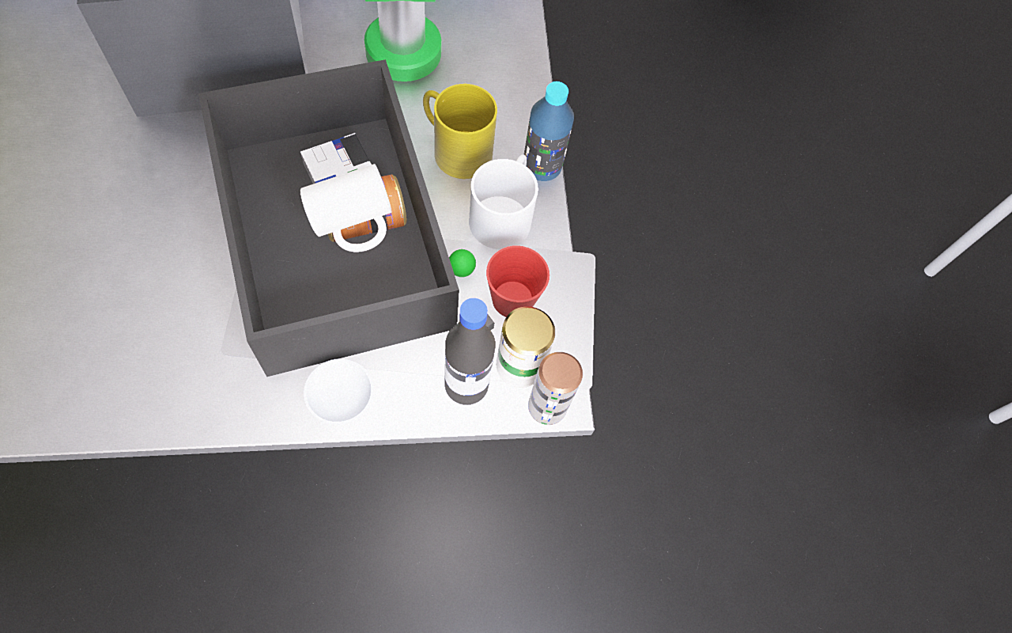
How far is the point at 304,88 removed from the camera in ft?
3.659

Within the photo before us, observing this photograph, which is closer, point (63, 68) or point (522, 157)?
point (522, 157)

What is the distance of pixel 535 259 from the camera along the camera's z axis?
1.068 meters

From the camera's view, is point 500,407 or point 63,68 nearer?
point 500,407

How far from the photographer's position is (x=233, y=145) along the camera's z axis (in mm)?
1177

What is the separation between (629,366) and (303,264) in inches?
35.24

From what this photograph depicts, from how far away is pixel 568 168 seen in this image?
78.57 inches

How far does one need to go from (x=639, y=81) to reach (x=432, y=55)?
1029mm

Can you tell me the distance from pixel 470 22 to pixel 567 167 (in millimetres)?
711

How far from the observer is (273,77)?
1181 mm

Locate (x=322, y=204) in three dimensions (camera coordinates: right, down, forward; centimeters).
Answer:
(-23.2, -14.2, 100.2)

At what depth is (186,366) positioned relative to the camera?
1.040m

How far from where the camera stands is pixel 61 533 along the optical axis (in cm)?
154.0

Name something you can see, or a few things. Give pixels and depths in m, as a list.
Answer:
- cup (516,278): 1.116 m
- bottle (469,354): 0.905 m

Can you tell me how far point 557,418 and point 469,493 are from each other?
0.675m

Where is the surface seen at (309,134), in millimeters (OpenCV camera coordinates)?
(-299, -277, 1204)

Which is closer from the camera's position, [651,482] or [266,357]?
[266,357]

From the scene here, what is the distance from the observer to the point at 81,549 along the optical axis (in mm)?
1531
